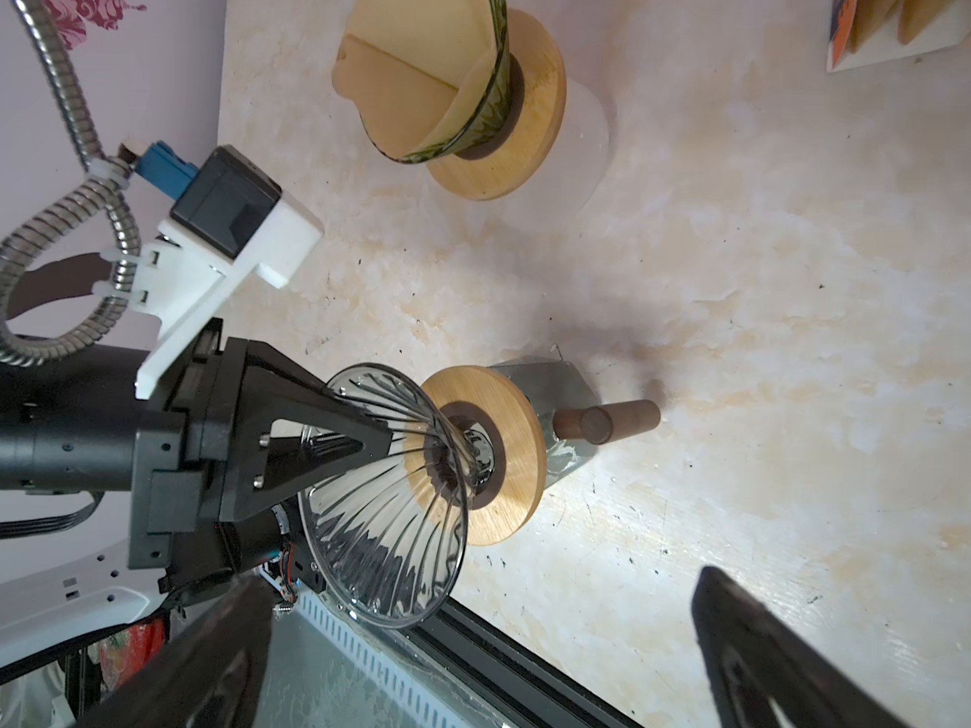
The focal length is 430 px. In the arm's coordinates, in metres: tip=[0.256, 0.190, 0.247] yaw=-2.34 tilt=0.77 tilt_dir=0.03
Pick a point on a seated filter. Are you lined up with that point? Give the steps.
Seated filter: at (415, 74)
Going straight down, the gripper lands at: (674, 440)
Gap right in the image ≈ -0.107 m
Gap up in the image ≈ 0.201 m
Image right, in the arm's axes = (cos(yaw), sin(yaw)) = (cos(-2.34), sin(-2.34)) = (-0.696, -0.718)
Image up, in the arm's axes = (-sin(yaw), cos(yaw)) = (0.718, -0.696)
Move = gap right × image right + gap up × image up = -0.107 × (-0.696, -0.718) + 0.201 × (0.718, -0.696) = (0.219, -0.063) m
Goal = tip + move = (0.256, 0.190) + (0.219, -0.063) = (0.475, 0.127) m
Length of the move = √(0.219² + (-0.063)²) = 0.228 m
Lined up (within 0.02 m)? 0.228 ≥ 0.02, so no
